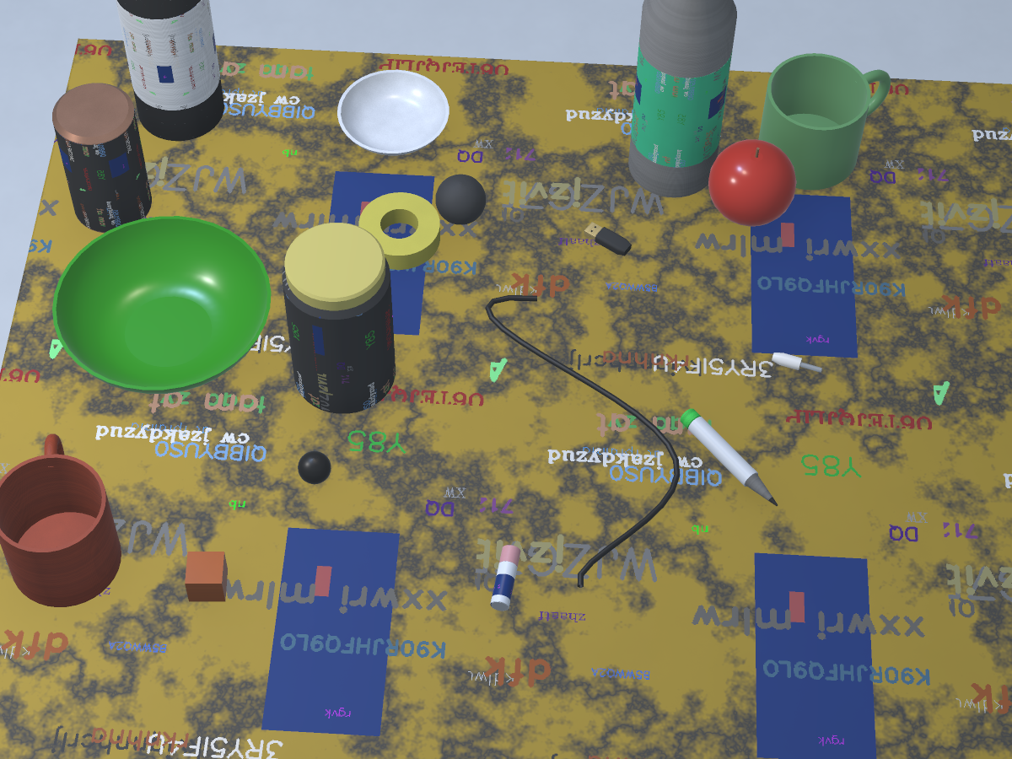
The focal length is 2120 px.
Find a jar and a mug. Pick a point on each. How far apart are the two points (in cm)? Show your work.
Jar: pixel (340, 317), depth ≈ 158.5 cm
Mug: pixel (820, 104), depth ≈ 186.6 cm
Offset across the image ≈ 44.5 cm
Depth offset = 186.6 - 158.5 = 28.1 cm
Straight-line distance = sqrt(offset across the image^2 + depth offset^2) = sqrt(44.5^2 + 28.1^2) = 52.6 cm
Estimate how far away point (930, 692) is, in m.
1.561
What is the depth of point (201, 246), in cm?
175.7
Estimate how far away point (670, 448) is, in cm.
167.5
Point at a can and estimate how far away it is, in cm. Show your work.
Position in the image: (102, 156)
Edges: (86, 85), (120, 225)
Span in the image = sqrt((120 - 86)^2 + (225 - 85)^2) = 144 px
True span ≈ 12.4 cm
Distance = focal length * true span / span in the image = 2120 * 12.4 / 144 = 182.6 cm
